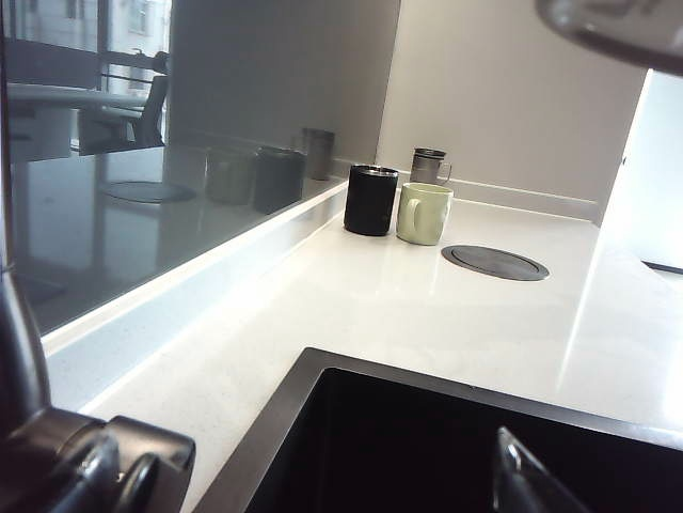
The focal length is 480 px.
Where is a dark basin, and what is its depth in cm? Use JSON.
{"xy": [354, 435], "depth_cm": 39.6}
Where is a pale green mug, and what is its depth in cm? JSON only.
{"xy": [425, 202], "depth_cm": 78.0}
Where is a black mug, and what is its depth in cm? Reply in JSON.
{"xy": [374, 184], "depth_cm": 79.9}
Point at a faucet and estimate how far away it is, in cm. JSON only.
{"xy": [145, 464], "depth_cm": 15.2}
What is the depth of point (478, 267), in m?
0.737
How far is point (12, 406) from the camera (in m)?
0.159
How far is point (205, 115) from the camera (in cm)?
42.5
